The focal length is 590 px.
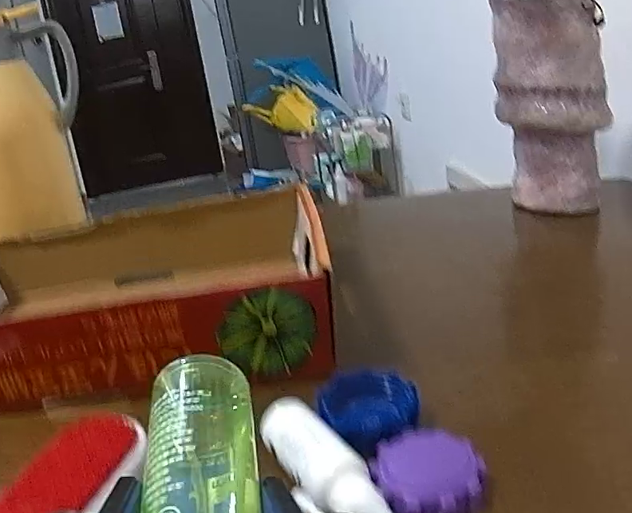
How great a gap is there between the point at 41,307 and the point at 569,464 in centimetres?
47.6

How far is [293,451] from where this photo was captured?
0.839ft

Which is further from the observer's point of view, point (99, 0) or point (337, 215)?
point (99, 0)

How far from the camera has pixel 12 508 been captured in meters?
0.217

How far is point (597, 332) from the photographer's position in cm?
37.6

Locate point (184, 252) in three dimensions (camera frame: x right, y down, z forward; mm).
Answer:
(-122, -5, 548)

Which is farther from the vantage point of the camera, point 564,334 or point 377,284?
point 377,284

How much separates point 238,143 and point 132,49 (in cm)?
147.8

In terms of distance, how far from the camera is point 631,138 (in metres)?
0.757

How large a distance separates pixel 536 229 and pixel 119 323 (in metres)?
0.429

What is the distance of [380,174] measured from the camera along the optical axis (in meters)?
2.204

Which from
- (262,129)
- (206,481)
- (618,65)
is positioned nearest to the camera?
(206,481)

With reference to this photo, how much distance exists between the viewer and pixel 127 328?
32.8cm

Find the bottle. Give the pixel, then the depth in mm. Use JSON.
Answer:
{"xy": [203, 479], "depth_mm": 122}

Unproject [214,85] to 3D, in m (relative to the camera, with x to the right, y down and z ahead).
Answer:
(-0.752, -1.360, 4.517)

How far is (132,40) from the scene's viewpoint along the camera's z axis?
14.279 feet

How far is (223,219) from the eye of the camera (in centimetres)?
54.1

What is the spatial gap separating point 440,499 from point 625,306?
0.868 feet
